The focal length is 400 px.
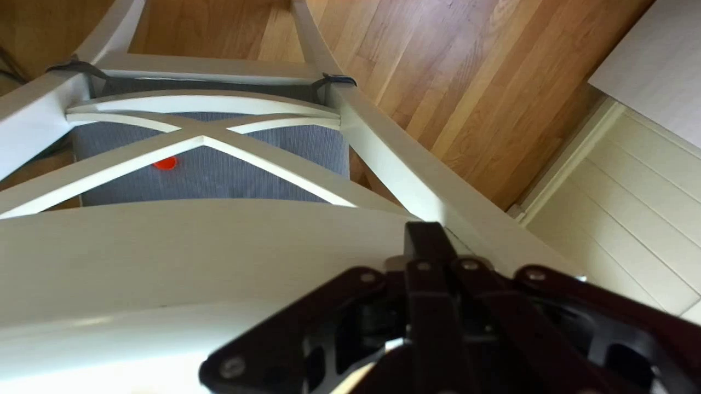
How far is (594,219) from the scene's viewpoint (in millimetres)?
1218

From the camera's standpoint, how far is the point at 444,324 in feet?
0.301

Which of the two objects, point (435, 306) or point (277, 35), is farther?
point (277, 35)

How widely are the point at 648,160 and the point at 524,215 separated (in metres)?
0.414

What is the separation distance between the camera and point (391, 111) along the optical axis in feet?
3.743

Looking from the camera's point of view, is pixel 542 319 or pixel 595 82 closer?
pixel 542 319

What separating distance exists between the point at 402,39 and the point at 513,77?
0.374 meters

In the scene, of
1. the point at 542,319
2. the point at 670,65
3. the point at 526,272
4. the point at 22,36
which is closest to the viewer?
the point at 542,319

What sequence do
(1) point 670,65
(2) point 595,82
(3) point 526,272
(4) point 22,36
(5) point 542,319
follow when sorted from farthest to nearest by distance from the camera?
(2) point 595,82 > (1) point 670,65 > (4) point 22,36 > (3) point 526,272 > (5) point 542,319

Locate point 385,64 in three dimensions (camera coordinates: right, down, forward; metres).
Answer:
(0.086, -0.353, 1.055)

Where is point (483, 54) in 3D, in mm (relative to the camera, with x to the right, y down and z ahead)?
(359, -396, 1105)

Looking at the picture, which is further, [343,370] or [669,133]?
[669,133]

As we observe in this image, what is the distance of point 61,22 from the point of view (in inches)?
32.64

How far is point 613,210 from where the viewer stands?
1.170 meters

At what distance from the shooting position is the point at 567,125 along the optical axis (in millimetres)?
1325

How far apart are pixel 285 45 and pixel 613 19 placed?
3.005 feet

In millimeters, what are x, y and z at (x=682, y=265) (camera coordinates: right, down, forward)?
(807, 163, 986)

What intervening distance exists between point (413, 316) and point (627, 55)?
53.47 inches

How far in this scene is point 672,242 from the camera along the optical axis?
40.00 inches

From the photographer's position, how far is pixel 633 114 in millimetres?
1190

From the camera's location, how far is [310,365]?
9.6 cm

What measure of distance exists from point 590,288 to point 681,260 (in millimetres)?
1156

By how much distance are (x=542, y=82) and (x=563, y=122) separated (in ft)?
0.633
